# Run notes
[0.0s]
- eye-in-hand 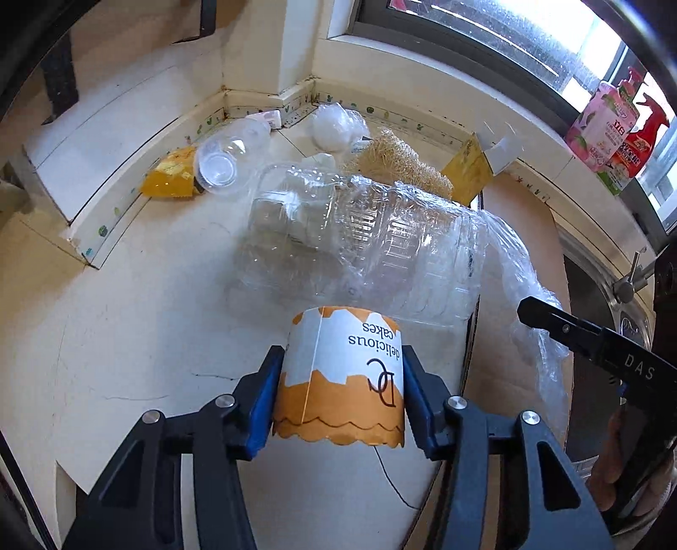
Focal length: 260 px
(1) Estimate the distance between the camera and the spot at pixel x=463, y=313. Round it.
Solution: 0.18 m
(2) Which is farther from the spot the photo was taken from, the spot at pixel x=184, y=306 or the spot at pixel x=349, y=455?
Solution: The spot at pixel x=184, y=306
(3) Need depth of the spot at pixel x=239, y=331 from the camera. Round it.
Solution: 0.16 m
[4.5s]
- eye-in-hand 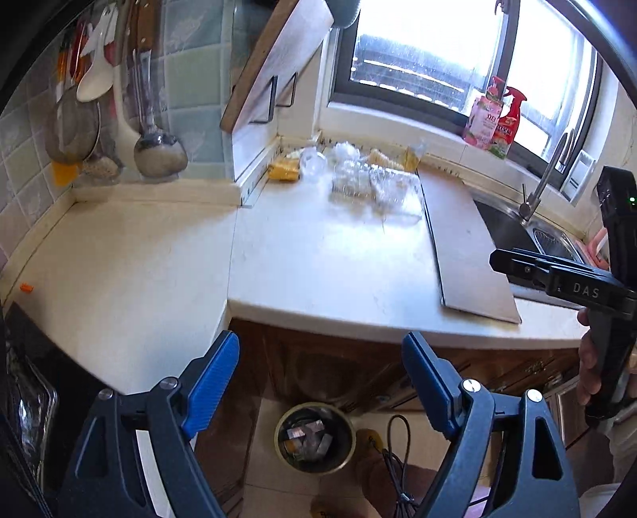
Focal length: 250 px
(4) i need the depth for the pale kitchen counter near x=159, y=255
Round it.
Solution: 0.31 m
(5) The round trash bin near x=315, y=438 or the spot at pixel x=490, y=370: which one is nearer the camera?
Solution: The spot at pixel x=490, y=370
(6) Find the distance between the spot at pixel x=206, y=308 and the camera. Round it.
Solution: 0.26 m
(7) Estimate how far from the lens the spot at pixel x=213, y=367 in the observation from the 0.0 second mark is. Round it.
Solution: 0.15 m
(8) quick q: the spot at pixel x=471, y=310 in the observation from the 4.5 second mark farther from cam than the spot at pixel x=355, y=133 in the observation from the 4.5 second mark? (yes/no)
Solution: No
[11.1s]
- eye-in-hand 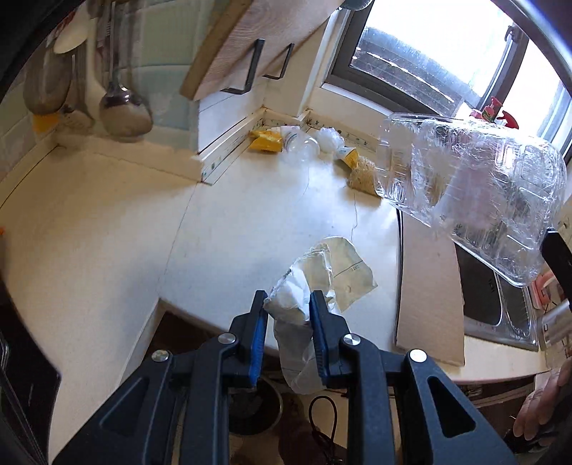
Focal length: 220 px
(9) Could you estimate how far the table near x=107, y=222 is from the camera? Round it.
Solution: 0.23 m
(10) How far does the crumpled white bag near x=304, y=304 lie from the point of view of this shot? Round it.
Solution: 0.11 m
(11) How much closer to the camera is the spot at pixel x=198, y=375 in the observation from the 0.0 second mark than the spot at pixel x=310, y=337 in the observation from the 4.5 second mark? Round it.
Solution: 0.19 m
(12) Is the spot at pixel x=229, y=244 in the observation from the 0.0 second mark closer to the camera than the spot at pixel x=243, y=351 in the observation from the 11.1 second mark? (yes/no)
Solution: No
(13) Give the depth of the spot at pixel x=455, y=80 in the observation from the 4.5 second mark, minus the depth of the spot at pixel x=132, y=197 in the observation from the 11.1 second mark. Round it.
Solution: 0.28 m
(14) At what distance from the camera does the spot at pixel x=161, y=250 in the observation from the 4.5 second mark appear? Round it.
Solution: 0.31 m
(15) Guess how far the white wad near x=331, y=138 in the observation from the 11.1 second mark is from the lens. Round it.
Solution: 0.43 m
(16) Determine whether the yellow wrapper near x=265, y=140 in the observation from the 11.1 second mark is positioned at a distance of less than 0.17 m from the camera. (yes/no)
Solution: No
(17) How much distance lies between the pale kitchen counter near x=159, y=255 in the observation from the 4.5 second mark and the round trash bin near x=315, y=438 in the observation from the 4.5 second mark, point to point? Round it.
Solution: 0.80 m
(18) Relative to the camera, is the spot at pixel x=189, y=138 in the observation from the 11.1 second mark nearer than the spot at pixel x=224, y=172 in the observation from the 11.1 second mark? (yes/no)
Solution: Yes
